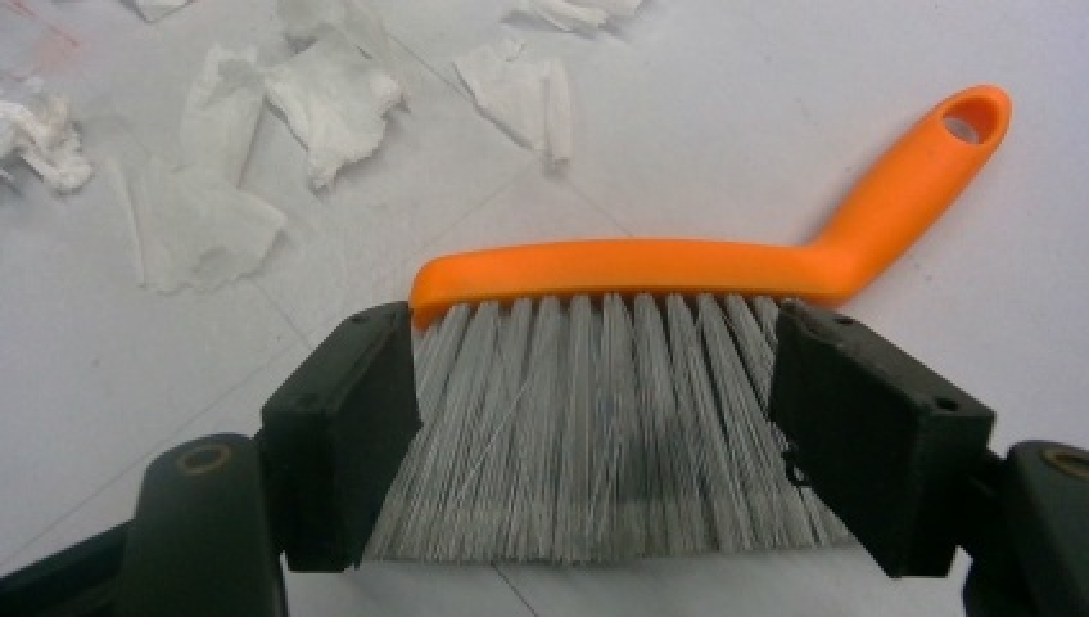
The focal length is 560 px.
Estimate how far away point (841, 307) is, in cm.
15.2
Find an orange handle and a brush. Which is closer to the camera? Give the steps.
Orange handle: pixel (910, 186), depth ≈ 16.4 cm
Brush: pixel (594, 451), depth ≈ 11.1 cm
Depths: 11.1 < 16.4
Closer to the camera: brush
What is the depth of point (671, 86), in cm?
20.0
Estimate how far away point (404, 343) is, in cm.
9.3
